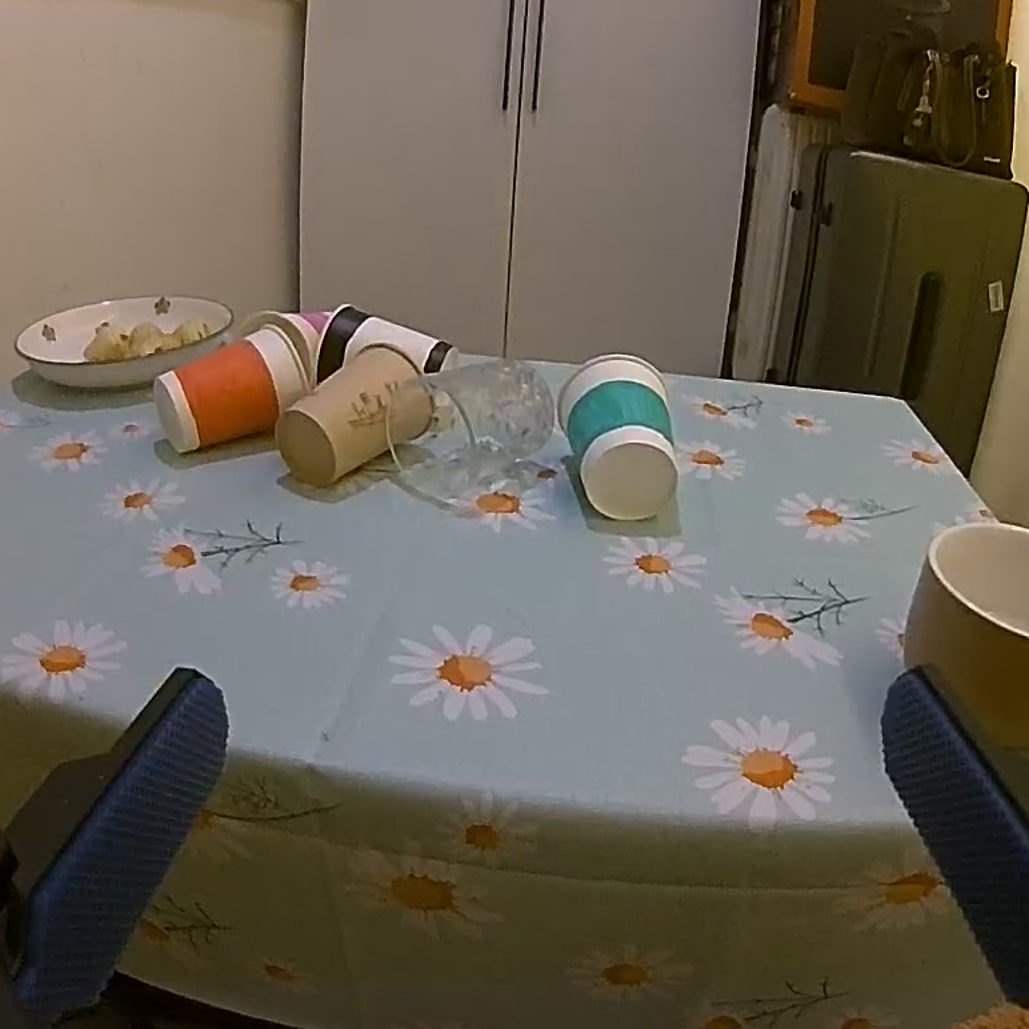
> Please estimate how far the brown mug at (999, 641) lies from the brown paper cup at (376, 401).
around 371 millimeters
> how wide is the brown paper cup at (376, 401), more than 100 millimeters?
no
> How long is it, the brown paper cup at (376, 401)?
around 101 millimeters
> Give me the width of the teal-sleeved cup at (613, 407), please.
around 59 millimeters
